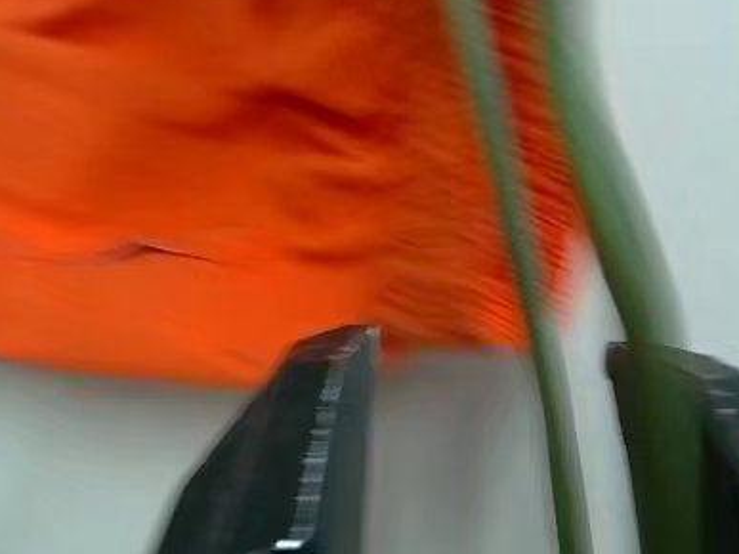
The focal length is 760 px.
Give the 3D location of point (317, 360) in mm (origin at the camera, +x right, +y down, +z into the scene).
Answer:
(-5, 9, 81)

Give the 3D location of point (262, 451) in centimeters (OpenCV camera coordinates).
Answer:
(-0.9, 1.6, 6.8)

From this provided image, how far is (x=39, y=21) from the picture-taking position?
7.12 inches

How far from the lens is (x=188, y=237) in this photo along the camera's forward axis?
0.165m

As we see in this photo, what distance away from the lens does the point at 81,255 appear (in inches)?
6.68

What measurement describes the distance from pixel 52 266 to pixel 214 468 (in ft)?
0.384

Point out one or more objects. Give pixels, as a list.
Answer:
- shorts [126, 138]
- hanger [520, 235]

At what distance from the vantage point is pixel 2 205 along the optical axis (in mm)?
175

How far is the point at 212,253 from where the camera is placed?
16.1 cm

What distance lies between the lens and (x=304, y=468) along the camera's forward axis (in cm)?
6.6

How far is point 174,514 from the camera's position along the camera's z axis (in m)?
0.064

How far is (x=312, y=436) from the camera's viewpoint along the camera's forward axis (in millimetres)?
69
